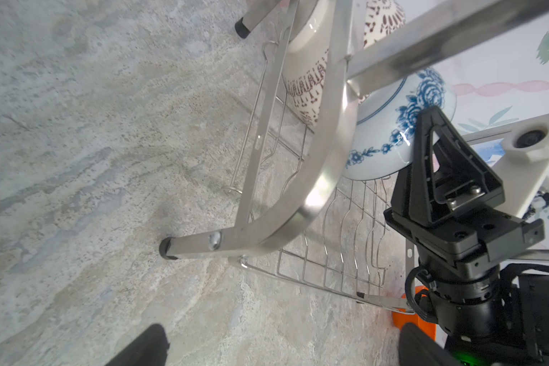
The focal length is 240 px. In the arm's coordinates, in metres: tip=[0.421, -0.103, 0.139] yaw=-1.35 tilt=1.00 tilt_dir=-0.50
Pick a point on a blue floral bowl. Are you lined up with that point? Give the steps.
Blue floral bowl: at (387, 113)
Going straight down, the gripper lands at: (164, 296)
Error right in the image ≈ 0.093 m
Error up in the image ≈ 0.122 m
Image right, in the arm's axes = (cos(yaw), sin(yaw)) = (cos(-1.35), sin(-1.35)) = (0.219, -0.976)
Image up, in the arm's axes = (-sin(yaw), cos(yaw)) = (0.976, 0.219)
Move = error right · image right + error up · image up = 0.093 · (0.219, -0.976) + 0.122 · (0.976, 0.219) = (0.139, -0.064) m
New position = tip + move = (0.421, -0.103) + (0.139, -0.064) = (0.560, -0.167) m
Distance to move = √(0.139² + (-0.064)²) = 0.153 m
Lined up (within 0.02 m)? 0.153 ≥ 0.02, so no
